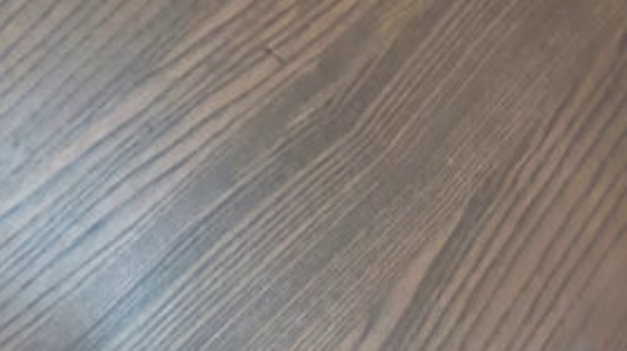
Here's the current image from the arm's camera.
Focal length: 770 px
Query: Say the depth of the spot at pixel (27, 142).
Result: Its depth is about 351 mm.
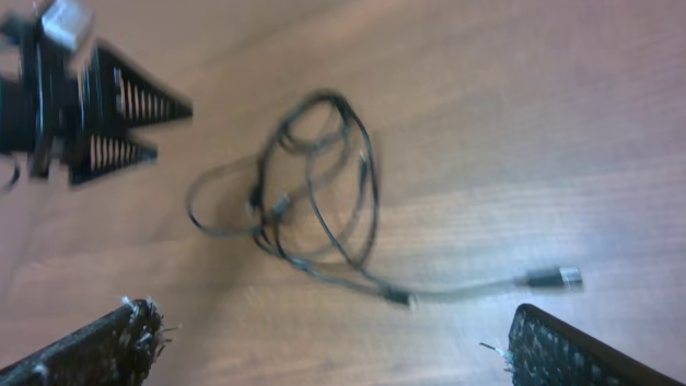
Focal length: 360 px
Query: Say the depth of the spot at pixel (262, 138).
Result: Its depth is about 547 mm.
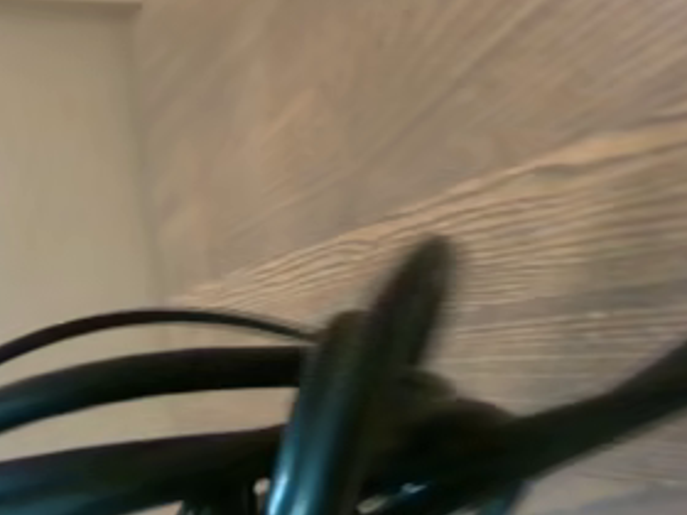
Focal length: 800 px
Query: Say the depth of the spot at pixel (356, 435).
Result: Its depth is about 83 mm.
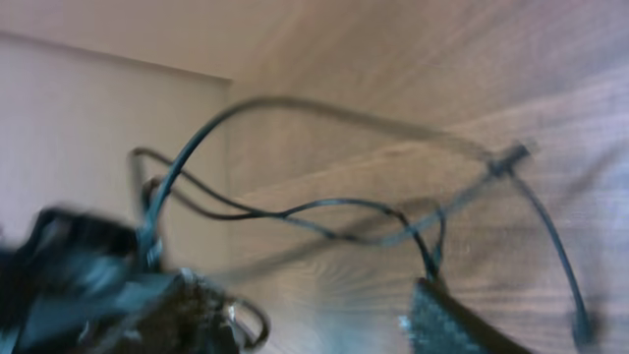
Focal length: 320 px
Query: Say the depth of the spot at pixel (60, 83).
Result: Its depth is about 821 mm.
